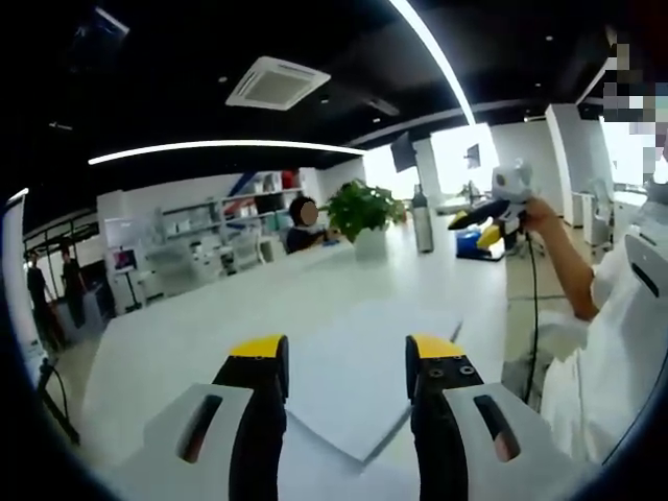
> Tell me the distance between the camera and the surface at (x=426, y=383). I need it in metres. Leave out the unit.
0.07
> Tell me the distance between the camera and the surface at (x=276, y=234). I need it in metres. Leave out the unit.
3.30
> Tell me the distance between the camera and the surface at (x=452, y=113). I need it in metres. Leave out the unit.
4.15
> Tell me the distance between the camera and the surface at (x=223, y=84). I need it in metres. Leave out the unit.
1.69
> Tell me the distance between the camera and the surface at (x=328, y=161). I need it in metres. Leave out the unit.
6.62
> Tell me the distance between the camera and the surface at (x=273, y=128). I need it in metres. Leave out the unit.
3.82
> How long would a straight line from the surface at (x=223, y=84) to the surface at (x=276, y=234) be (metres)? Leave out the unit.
2.31
